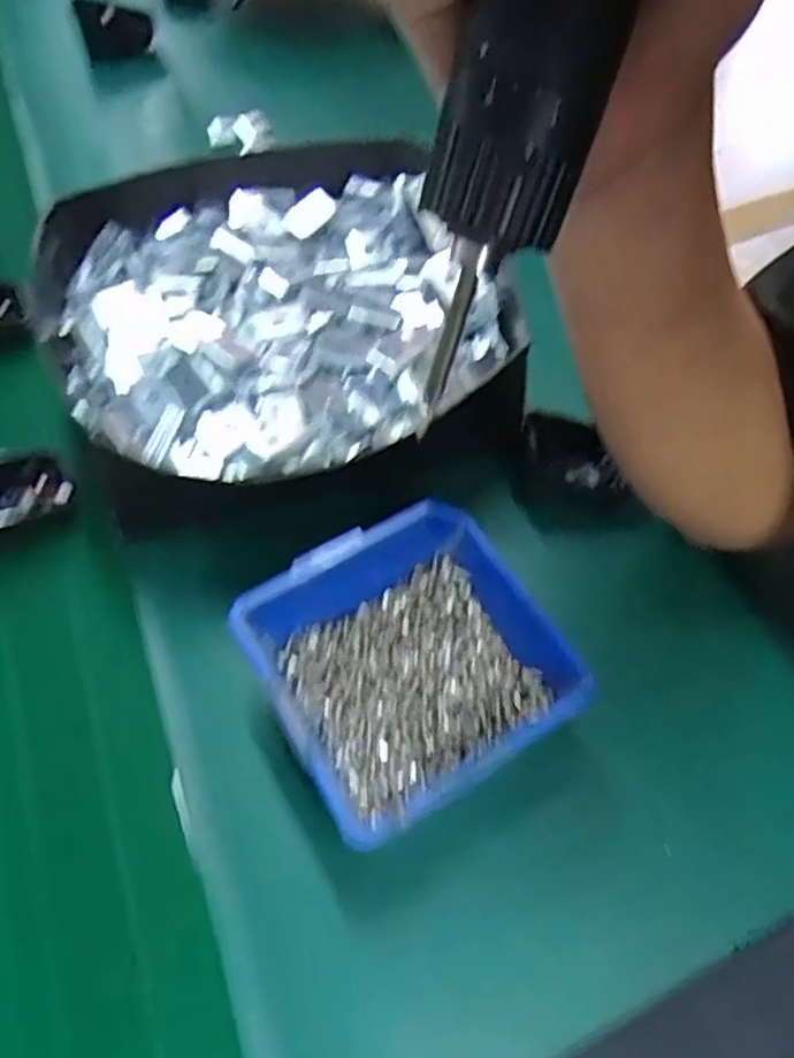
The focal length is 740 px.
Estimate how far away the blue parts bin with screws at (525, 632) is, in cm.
33.1
